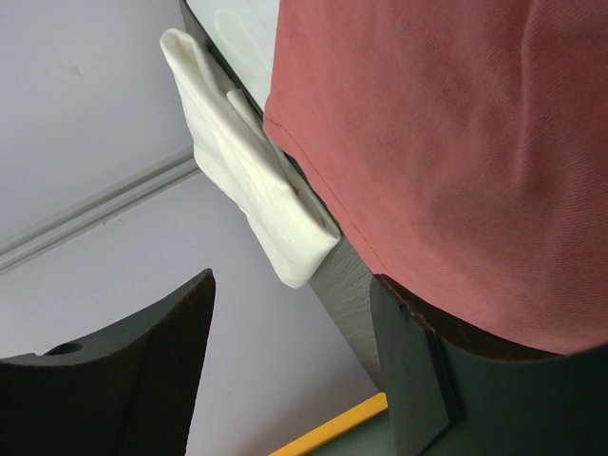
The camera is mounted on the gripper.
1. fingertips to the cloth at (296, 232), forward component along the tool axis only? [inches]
4.4 inches.
